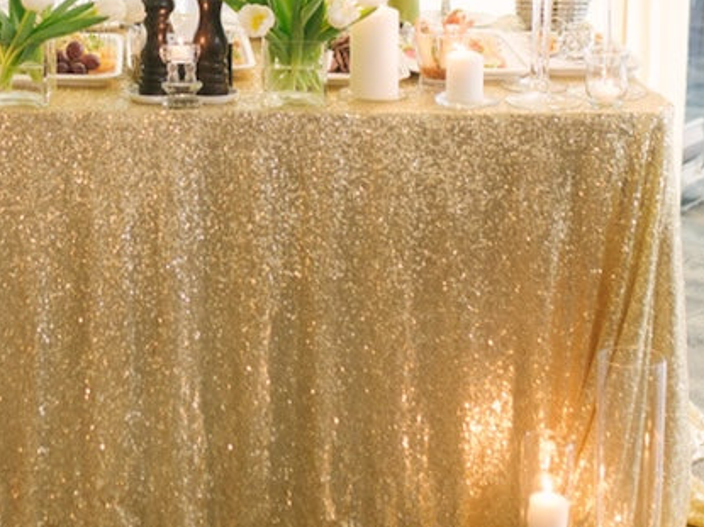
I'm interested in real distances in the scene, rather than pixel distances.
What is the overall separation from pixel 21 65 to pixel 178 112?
0.70 feet

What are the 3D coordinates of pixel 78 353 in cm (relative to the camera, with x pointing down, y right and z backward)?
(12, -35, -286)

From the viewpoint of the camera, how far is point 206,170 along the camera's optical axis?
279 centimetres

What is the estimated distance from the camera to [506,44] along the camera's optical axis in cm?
318

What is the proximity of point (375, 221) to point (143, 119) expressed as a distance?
1.07ft

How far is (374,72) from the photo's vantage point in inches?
114

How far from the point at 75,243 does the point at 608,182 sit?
0.68 meters

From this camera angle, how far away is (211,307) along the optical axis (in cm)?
285

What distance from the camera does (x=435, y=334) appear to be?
2888 mm

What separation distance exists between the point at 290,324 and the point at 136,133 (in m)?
0.33

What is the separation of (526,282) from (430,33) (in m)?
0.42

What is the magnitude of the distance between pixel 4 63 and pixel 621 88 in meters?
0.80

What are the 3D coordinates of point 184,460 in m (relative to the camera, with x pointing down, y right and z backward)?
(0.26, -0.22, -2.90)

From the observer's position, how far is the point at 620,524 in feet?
9.42

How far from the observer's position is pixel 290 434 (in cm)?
293

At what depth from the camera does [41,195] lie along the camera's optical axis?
9.13 feet

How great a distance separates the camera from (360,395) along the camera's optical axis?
291cm

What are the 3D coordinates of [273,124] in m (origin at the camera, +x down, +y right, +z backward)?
(-0.18, -0.10, -2.79)
